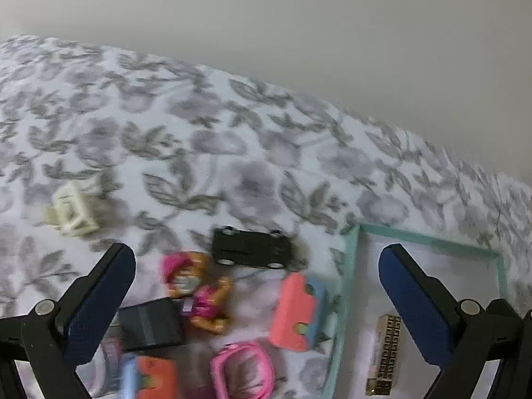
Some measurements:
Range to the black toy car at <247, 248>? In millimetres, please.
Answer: Maybe 245 millimetres.
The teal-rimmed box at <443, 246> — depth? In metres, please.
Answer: 0.270 metres from the camera.
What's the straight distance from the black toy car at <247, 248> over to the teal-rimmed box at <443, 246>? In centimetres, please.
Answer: approx 22.4 centimetres
